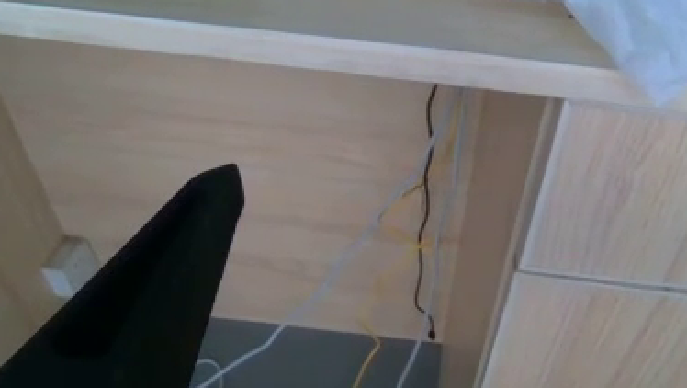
(1) How far is pixel x=368, y=188 from where the picture was taken?
Solution: 38.1in
(2) Which is the more distant of pixel x=252, y=366 and pixel x=399, y=48?
Solution: pixel x=252, y=366
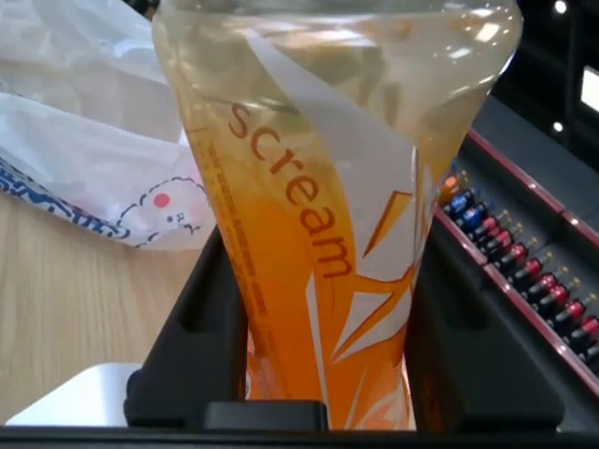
(3) How far is pixel x=585, y=342 from where the picture was taken?
Solution: 71.9in
(4) Which is the more distant of the bag @ x=30, y=112 and the bottle @ x=330, y=212?
Solution: the bag
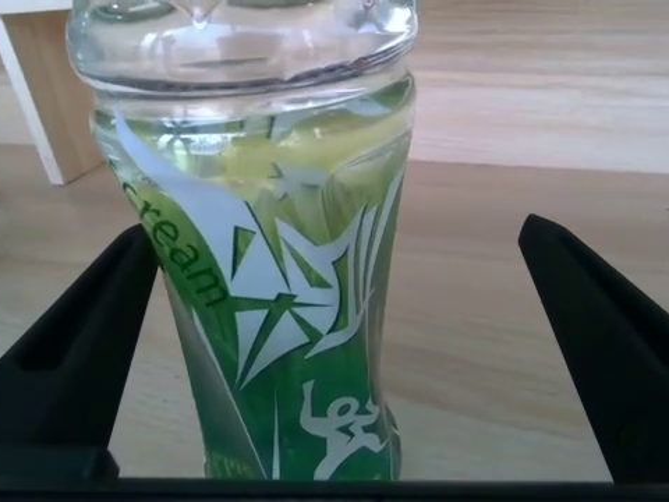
(5) How far is pixel x=463, y=137 from where the picture was taken?
Solution: 15.9in
(6) Which is the more distant of pixel x=668, y=283 and pixel x=377, y=452?
Solution: pixel x=668, y=283
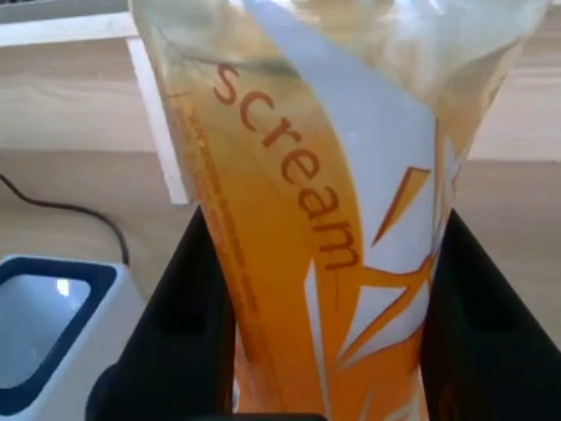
(7) How far is the scanner @ x=0, y=346 from where the picture was taken?
Solution: 9.6in
(8) Which is the more distant of pixel x=342, y=315 and pixel x=5, y=374?
Solution: pixel x=5, y=374
